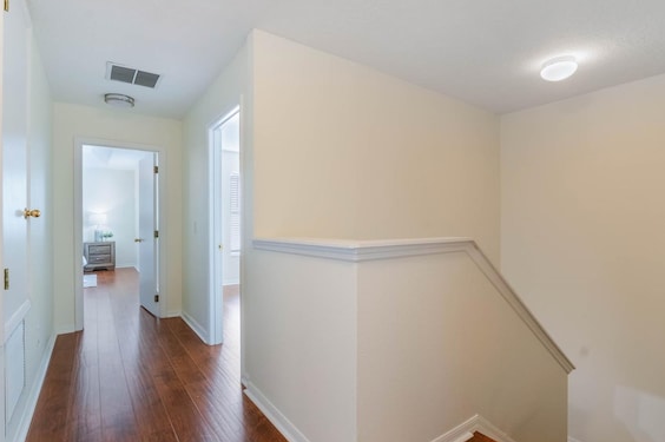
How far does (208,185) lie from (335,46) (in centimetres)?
168

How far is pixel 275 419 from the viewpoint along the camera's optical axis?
6.44ft

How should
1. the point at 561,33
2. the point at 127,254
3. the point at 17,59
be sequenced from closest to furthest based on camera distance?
the point at 17,59 → the point at 561,33 → the point at 127,254

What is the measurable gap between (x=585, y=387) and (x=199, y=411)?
370 cm

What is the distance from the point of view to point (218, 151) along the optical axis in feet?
10.6

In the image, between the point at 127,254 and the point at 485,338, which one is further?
the point at 127,254

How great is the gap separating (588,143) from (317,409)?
3642 millimetres

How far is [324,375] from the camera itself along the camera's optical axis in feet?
5.23

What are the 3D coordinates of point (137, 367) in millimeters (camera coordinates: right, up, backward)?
(-1550, -1163, -2692)

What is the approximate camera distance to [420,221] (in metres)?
3.31

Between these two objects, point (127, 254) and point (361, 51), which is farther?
point (127, 254)

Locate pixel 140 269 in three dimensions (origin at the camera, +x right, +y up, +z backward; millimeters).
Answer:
(-2669, -676, -4730)

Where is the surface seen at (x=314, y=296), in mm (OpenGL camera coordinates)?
(-90, -370, -1660)

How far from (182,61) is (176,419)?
2519mm

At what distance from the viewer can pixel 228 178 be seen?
636cm

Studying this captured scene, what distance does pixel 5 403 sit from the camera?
1412mm

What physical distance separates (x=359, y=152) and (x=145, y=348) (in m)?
2.60

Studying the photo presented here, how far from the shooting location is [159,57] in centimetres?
259

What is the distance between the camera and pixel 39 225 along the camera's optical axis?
237cm

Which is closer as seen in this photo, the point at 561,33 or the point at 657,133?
the point at 561,33

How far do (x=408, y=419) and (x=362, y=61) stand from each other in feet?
8.21

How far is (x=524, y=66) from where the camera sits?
2.85 m

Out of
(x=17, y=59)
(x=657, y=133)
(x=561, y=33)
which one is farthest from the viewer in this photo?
(x=657, y=133)
